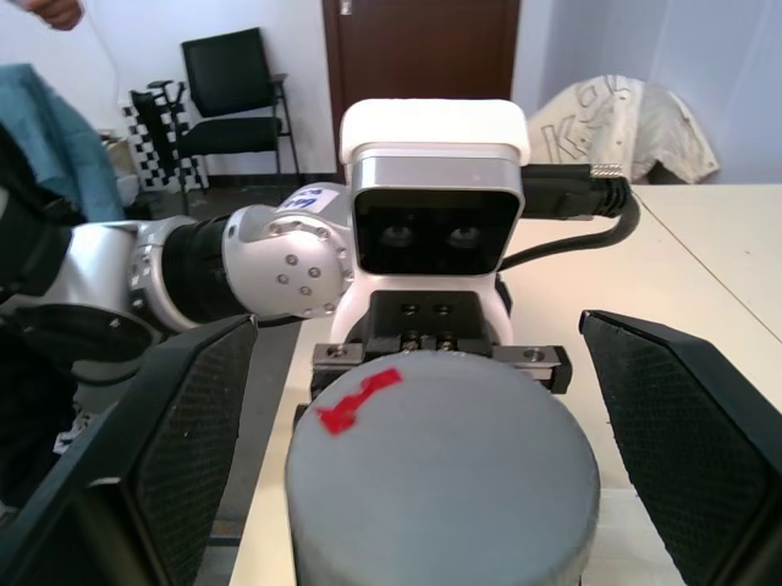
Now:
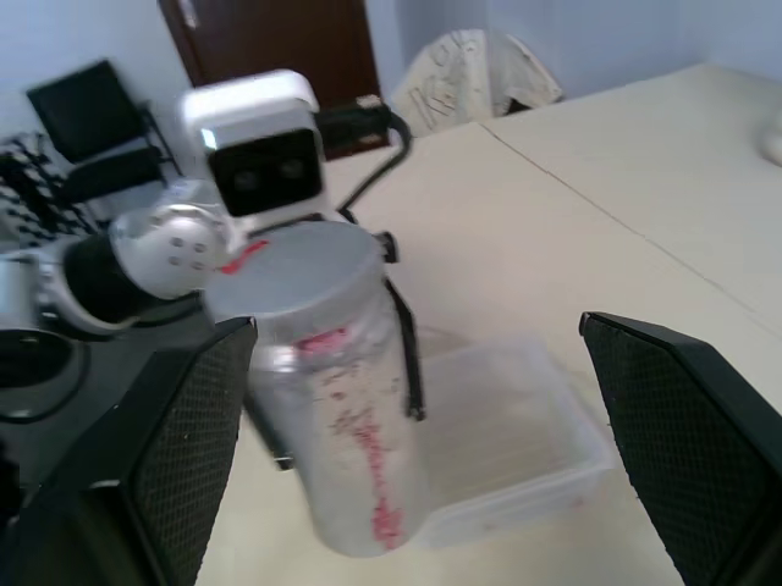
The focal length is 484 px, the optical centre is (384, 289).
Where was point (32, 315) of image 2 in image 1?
[122, 297]
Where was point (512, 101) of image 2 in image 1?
[656, 164]
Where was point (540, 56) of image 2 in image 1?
[703, 123]
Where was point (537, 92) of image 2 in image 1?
[688, 160]
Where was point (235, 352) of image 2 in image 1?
on the gripper
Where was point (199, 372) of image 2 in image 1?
on the gripper
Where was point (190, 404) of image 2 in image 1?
on the gripper
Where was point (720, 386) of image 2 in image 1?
on the gripper
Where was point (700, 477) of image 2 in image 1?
on the gripper
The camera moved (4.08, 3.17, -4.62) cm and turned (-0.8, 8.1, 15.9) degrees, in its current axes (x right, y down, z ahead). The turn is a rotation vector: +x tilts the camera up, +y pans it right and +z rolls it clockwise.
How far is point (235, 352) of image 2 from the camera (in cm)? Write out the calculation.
In image 1: it moves with the camera, so can't triangulate
Estimated depth ~ 9.1 cm
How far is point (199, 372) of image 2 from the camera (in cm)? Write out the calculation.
In image 1: it moves with the camera, so can't triangulate
Estimated depth ~ 7.3 cm
